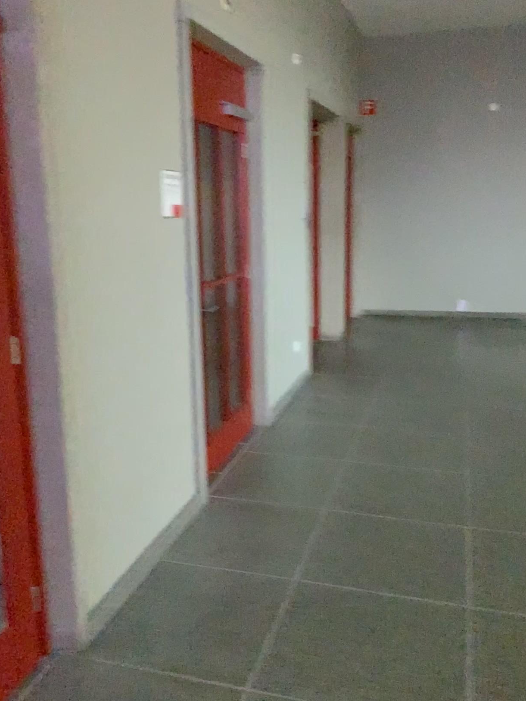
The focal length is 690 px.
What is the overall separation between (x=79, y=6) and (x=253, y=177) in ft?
7.10

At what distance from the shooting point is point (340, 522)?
3.40 m

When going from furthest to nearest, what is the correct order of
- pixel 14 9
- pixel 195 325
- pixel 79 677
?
pixel 195 325 > pixel 79 677 > pixel 14 9

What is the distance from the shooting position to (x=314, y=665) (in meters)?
2.39

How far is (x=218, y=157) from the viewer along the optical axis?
12.8 ft

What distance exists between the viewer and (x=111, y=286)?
2616 millimetres

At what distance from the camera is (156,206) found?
2968 millimetres

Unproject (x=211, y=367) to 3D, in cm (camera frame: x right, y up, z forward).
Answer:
(-30, -10, 393)

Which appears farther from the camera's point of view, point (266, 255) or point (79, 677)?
point (266, 255)

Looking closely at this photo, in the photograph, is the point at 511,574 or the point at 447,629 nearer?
the point at 447,629

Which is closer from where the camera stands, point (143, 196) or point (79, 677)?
point (79, 677)

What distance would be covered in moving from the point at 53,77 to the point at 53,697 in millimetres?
1974

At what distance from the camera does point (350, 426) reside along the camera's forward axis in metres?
4.81

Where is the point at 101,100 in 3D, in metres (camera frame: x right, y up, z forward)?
(-0.59, 0.91, 2.45)

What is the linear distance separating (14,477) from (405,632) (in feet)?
4.89

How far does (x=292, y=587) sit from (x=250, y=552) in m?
0.33

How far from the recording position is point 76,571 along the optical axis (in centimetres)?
244

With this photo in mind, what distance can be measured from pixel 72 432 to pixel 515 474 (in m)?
2.64

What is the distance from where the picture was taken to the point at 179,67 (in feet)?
10.1

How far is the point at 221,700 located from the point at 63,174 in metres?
1.77

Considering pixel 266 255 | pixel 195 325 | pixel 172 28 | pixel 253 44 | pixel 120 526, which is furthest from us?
pixel 266 255

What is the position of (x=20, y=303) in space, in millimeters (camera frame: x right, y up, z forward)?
(-767, 149, 2156)

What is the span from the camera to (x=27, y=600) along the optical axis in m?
2.31
